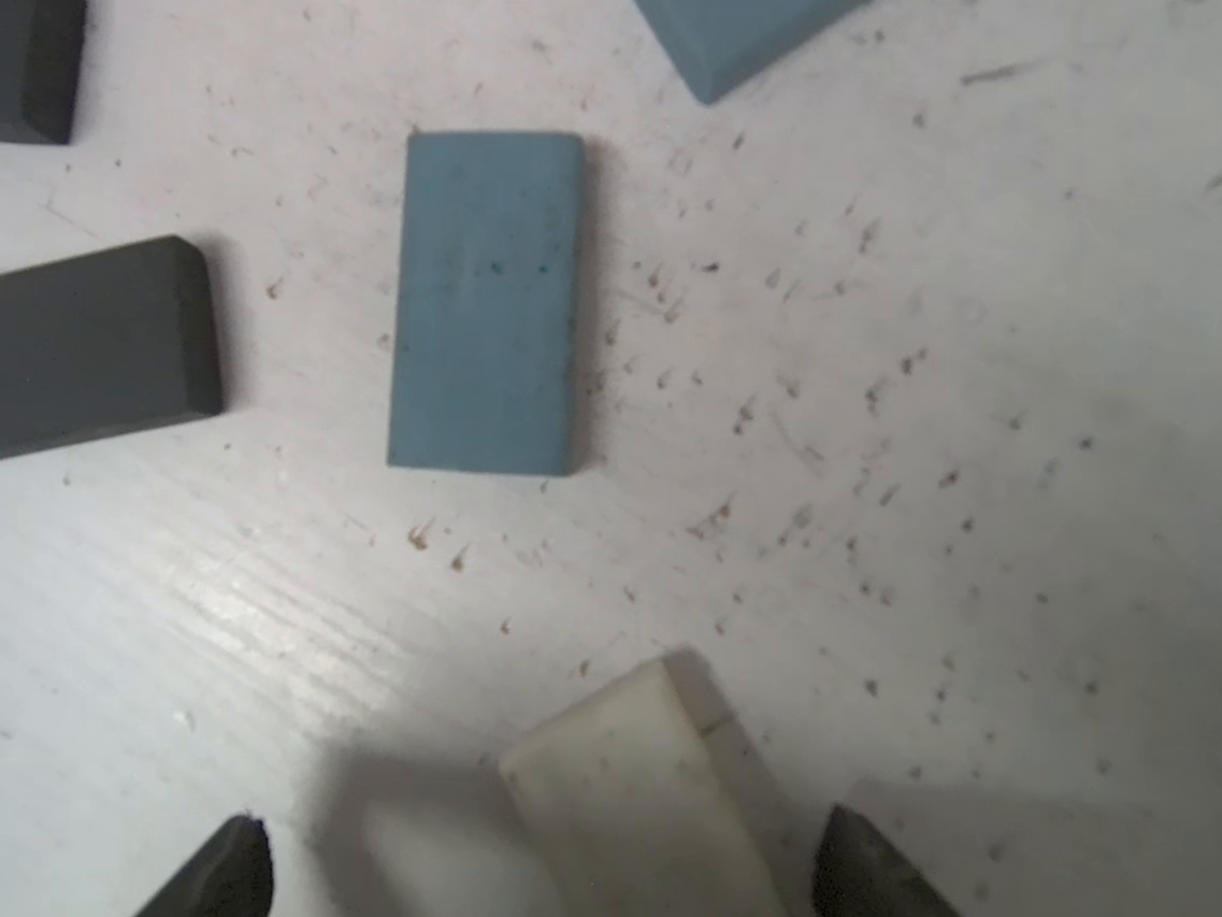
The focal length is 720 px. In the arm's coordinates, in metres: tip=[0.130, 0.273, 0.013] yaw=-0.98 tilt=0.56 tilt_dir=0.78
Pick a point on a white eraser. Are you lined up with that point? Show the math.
White eraser: at (662, 861)
Going straight down, the gripper lands at: (544, 844)
Gap right in the image ≈ 0.016 m
Gap up in the image ≈ -0.001 m
Image right, in the arm's axes = (cos(yaw), sin(yaw)) = (cos(-0.98), sin(-0.98)) = (0.557, -0.830)
Image up, in the arm's axes = (-sin(yaw), cos(yaw)) = (0.830, 0.557)
Move = gap right × image right + gap up × image up = 0.016 × (0.557, -0.830) + (-0.001) × (0.830, 0.557) = (0.008, -0.014) m
Goal = tip + move = (0.130, 0.273) + (0.008, -0.014) = (0.138, 0.259) m
Length of the move = √(0.008² + (-0.014)²) = 0.016 m
Lined up (within 0.02 m)? 0.016 < 0.02, so yes
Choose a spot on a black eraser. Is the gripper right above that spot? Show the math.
Black eraser: at (61, 349)
Going straight down, the gripper lands at: (544, 844)
Gap right in the image ≈ -0.071 m
Gap up in the image ≈ 0.063 m
Image right, in the arm's axes = (cos(yaw), sin(yaw)) = (cos(-0.98), sin(-0.98)) = (0.557, -0.830)
Image up, in the arm's axes = (-sin(yaw), cos(yaw)) = (0.830, 0.557)
Move = gap right × image right + gap up × image up = -0.071 × (0.557, -0.830) + 0.063 × (0.830, 0.557) = (0.013, 0.094) m
Goal = tip + move = (0.130, 0.273) + (0.013, 0.094) = (0.143, 0.367) m
Length of the move = √(0.013² + 0.094²) = 0.095 m
Lined up (within 0.02 m)? 0.095 ≥ 0.02, so no
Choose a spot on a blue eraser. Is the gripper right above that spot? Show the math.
Blue eraser: at (488, 299)
Going straight down, the gripper lands at: (544, 844)
Gap right in the image ≈ -0.008 m
Gap up in the image ≈ 0.068 m
Image right, in the arm's axes = (cos(yaw), sin(yaw)) = (cos(-0.98), sin(-0.98)) = (0.557, -0.830)
Image up, in the arm's axes = (-sin(yaw), cos(yaw)) = (0.830, 0.557)
Move = gap right × image right + gap up × image up = -0.008 × (0.557, -0.830) + 0.068 × (0.830, 0.557) = (0.052, 0.045) m
Goal = tip + move = (0.130, 0.273) + (0.052, 0.045) = (0.182, 0.318) m
Length of the move = √(0.052² + 0.045²) = 0.069 m
Lined up (within 0.02 m)? 0.069 ≥ 0.02, so no
